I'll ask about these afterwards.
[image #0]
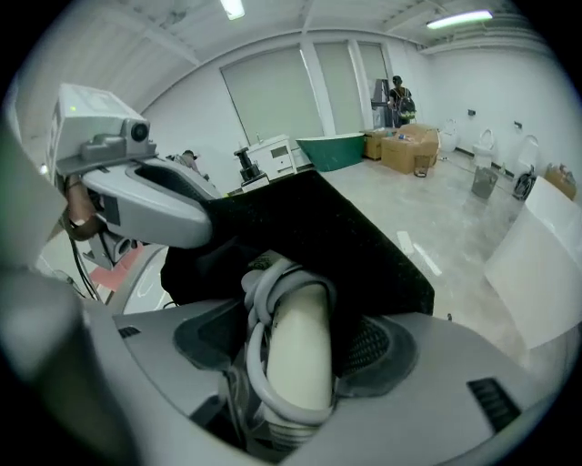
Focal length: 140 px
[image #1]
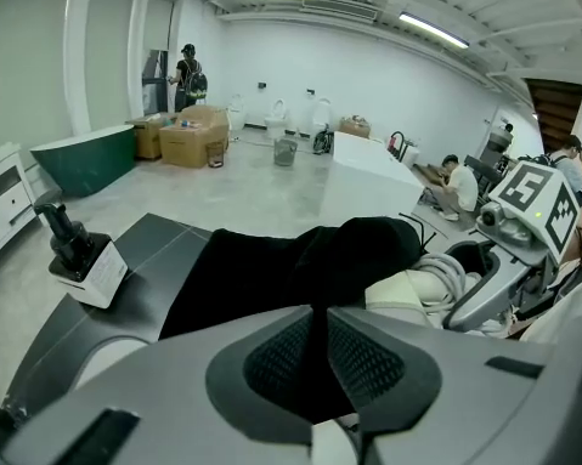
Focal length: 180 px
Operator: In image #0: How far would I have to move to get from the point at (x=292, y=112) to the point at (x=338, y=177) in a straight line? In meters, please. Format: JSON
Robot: {"result_m": 1.68}
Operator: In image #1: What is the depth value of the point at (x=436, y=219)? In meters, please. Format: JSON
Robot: {"result_m": 1.94}
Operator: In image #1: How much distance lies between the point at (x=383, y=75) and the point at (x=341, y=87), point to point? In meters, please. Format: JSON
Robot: {"result_m": 0.93}
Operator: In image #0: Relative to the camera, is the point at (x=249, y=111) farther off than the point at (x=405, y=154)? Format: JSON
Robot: {"result": true}
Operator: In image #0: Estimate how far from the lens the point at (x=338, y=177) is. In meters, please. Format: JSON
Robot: {"result_m": 2.10}
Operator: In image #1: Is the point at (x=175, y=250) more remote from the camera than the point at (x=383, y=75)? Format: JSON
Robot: {"result": false}
